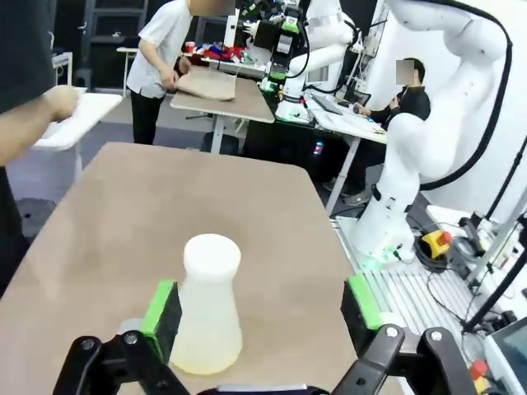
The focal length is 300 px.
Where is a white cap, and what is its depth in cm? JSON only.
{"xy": [211, 255], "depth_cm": 26.1}
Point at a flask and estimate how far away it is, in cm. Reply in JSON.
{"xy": [207, 345], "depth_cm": 29.5}
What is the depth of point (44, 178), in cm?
194.0
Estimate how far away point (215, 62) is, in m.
3.42
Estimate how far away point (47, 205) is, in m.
1.12
